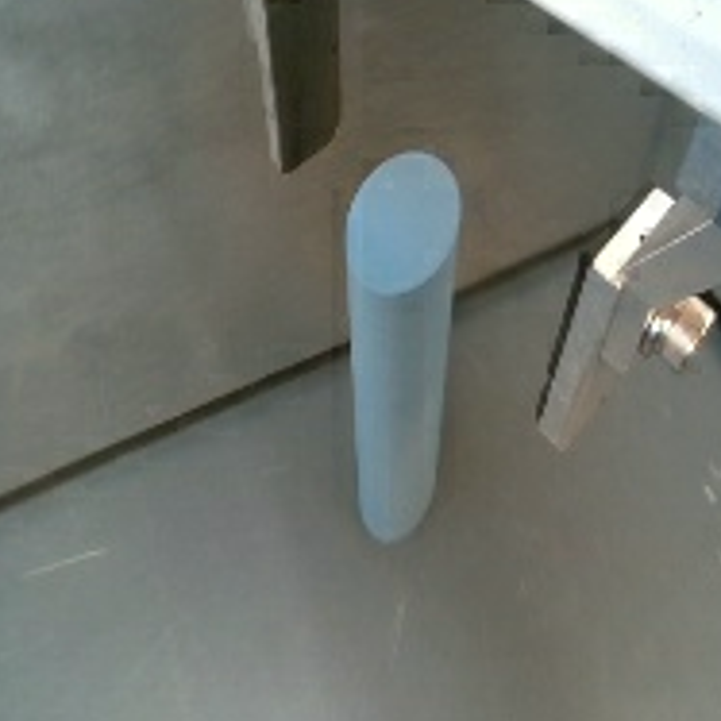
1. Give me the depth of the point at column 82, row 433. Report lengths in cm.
24 centimetres
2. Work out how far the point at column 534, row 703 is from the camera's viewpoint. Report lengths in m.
0.19 metres
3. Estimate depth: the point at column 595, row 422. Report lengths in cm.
24 centimetres
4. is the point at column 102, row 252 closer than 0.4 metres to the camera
Yes
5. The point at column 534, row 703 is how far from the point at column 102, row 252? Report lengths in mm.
196 millimetres
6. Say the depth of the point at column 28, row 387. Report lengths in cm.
23 centimetres
